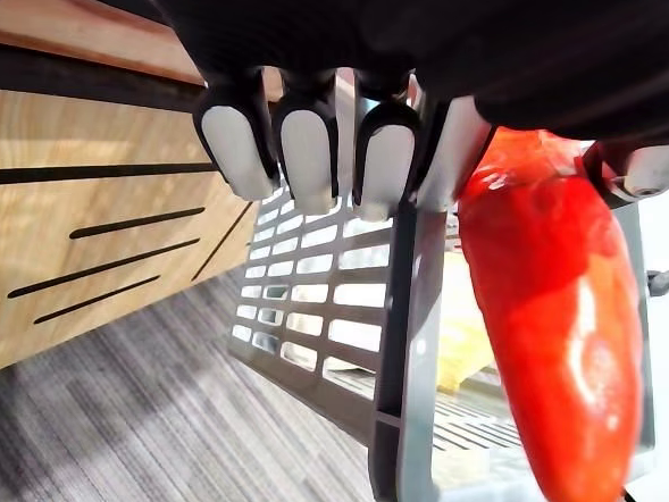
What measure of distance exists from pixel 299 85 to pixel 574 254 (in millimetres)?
75

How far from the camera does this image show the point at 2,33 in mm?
172

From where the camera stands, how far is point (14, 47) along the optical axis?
0.181 meters

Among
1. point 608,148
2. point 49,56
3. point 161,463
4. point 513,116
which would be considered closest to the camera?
point 513,116

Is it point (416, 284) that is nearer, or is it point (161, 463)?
point (416, 284)

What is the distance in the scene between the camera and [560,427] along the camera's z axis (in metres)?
0.066

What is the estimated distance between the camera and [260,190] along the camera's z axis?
0.362 feet

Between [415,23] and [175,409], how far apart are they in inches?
29.39

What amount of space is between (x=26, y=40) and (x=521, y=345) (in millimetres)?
261

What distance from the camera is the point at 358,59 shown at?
65mm

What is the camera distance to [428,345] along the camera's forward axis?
0.358 ft

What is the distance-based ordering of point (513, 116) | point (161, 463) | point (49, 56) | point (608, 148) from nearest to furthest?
point (513, 116) → point (608, 148) → point (49, 56) → point (161, 463)

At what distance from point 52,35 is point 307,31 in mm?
208

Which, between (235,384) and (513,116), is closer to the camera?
(513,116)

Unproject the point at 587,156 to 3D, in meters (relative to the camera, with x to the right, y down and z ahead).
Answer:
(0.075, -0.028, 0.097)

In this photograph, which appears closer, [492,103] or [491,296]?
[492,103]

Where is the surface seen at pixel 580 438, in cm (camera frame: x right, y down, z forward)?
(4.9, 3.7, 6.4)

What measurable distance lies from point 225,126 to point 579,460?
10.6cm

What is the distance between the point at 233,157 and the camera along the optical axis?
0.322ft

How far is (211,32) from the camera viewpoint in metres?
0.063

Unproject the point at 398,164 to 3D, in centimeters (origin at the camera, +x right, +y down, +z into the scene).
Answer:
(1.7, -2.4, 9.3)

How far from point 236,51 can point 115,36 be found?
0.665 ft

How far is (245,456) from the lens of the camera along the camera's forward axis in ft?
2.163
